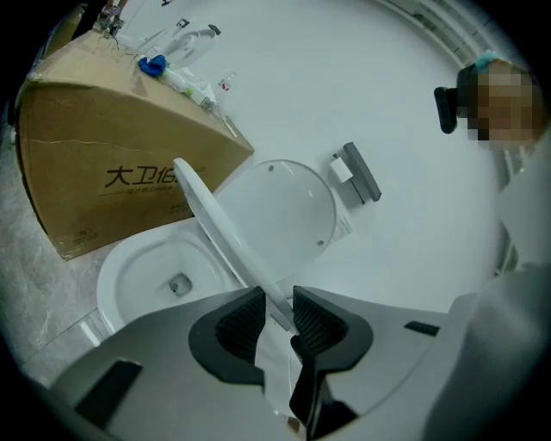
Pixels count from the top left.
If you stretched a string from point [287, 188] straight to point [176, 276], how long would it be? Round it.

54 cm.

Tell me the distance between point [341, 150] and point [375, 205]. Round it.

33 cm.

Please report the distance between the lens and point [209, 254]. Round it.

40 cm.

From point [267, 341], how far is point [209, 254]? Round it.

61 cm.

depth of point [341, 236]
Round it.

41 cm.

